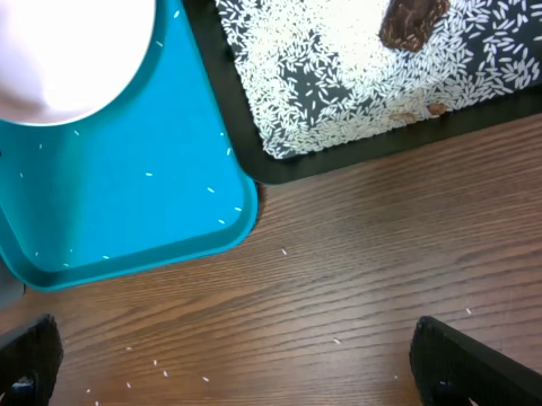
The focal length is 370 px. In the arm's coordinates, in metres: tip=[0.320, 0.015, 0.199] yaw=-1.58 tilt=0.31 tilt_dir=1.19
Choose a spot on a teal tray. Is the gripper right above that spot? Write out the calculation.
Teal tray: at (122, 197)
Spot straight below the gripper: (309, 171)
Error right in the picture: about -0.171 m
Error up in the picture: about -0.042 m
Picture right, in the arm's axes = (cos(yaw), sin(yaw)) = (cos(-1.58), sin(-1.58)) = (-0.009, -1.000)
Picture up, in the arm's axes = (-sin(yaw), cos(yaw)) = (1.000, -0.009)
Move = error right * picture right + error up * picture up = -0.171 * (-0.009, -1.000) + (-0.042) * (1.000, -0.009) = (-0.040, 0.171) m
New position = tip + move = (0.320, 0.015) + (-0.040, 0.171) = (0.280, 0.186) m
Distance to move = sqrt((-0.040)^2 + 0.171^2) = 0.176 m
Lined up (within 0.02 m)? 0.176 >= 0.02, so no
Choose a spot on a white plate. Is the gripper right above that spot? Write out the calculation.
White plate: at (47, 56)
Spot straight below the gripper: (309, 171)
Error right in the picture: about -0.212 m
Error up in the picture: about 0.081 m
Picture right, in the arm's axes = (cos(yaw), sin(yaw)) = (cos(-1.58), sin(-1.58)) = (-0.009, -1.000)
Picture up, in the arm's axes = (-sin(yaw), cos(yaw)) = (1.000, -0.009)
Move = error right * picture right + error up * picture up = -0.212 * (-0.009, -1.000) + 0.081 * (1.000, -0.009) = (0.083, 0.211) m
New position = tip + move = (0.320, 0.015) + (0.083, 0.211) = (0.403, 0.226) m
Distance to move = sqrt(0.083^2 + 0.211^2) = 0.227 m
Lined up (within 0.02 m)? 0.227 >= 0.02, so no
